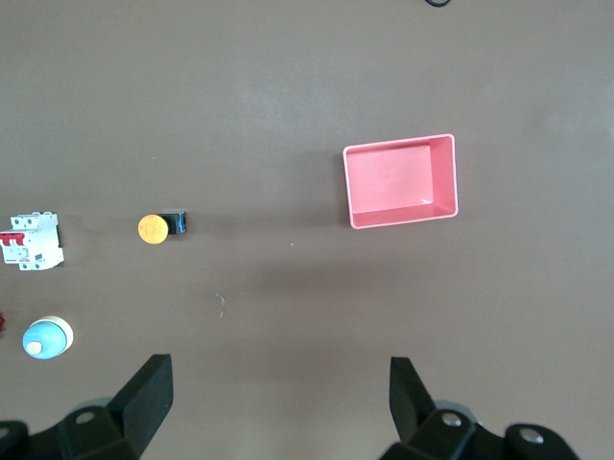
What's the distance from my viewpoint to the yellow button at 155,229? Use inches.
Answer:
18.9 inches
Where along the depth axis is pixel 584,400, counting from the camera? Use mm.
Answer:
637 millimeters
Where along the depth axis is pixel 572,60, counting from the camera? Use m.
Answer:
0.530 meters
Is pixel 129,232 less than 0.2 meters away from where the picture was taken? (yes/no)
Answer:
No
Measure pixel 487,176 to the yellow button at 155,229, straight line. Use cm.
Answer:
48.3 centimeters
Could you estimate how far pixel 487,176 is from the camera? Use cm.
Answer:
56.0 centimeters
